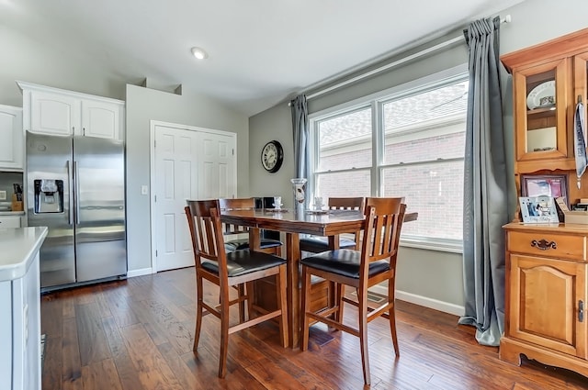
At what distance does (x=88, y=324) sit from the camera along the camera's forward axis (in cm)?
233

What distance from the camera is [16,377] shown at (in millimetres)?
664

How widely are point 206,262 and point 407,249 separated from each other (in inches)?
73.3

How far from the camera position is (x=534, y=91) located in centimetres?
188

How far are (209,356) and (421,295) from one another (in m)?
1.88

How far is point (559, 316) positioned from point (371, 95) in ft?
7.60

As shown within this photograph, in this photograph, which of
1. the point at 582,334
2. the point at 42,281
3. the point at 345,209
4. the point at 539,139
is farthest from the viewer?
the point at 42,281

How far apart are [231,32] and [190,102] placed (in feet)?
5.28

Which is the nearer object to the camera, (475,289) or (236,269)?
(236,269)

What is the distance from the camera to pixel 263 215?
6.73ft

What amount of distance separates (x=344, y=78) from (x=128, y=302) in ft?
10.8

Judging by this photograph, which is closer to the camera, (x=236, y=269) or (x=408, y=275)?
(x=236, y=269)

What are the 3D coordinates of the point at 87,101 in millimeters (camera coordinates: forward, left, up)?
(3410, 2435, 1106)

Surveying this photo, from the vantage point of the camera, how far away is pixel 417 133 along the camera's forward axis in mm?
2752

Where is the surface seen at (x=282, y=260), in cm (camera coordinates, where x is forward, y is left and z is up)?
(193, 8, -44)

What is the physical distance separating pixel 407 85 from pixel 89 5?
125 inches

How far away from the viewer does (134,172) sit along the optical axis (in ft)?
12.2

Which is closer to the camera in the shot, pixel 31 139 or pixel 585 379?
pixel 585 379

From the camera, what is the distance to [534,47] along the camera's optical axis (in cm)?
176

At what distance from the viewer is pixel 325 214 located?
2.02 meters

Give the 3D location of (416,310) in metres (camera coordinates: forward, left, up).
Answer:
(2.52, -1.07, -1.01)

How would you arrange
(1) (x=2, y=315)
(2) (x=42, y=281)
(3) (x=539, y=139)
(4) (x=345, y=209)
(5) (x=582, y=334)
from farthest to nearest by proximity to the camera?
(2) (x=42, y=281) > (4) (x=345, y=209) > (3) (x=539, y=139) > (5) (x=582, y=334) > (1) (x=2, y=315)

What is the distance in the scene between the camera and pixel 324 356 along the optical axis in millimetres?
1819
